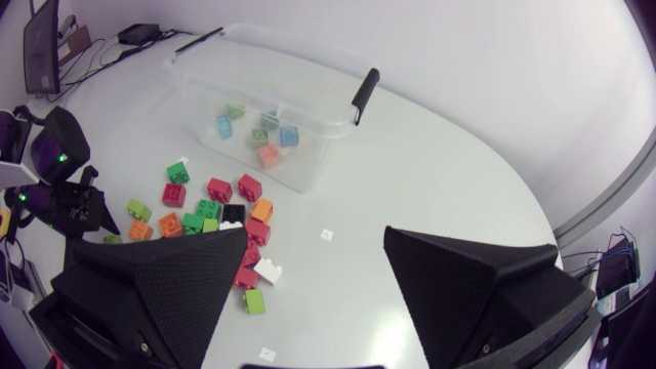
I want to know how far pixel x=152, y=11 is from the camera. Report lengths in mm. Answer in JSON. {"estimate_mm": 660}
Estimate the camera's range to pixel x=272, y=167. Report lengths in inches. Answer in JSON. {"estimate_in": 13.7}
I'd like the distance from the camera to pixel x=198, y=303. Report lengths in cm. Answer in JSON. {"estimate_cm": 6.1}
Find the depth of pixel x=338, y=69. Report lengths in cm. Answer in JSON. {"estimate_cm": 35.0}
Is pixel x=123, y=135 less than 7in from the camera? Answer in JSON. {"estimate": false}
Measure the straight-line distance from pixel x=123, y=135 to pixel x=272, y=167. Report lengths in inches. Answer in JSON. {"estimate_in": 14.6}
